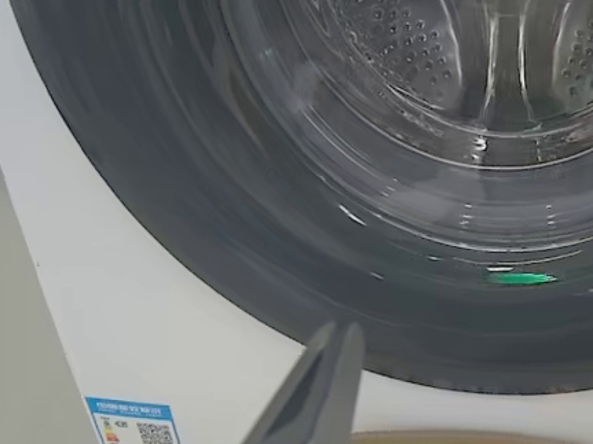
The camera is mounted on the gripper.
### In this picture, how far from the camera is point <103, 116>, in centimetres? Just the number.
39.5

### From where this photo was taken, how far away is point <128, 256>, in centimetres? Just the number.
46.8

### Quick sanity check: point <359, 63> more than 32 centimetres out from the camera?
yes

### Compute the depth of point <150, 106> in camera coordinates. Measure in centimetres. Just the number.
39.2

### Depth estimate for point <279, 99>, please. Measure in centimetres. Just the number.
40.0

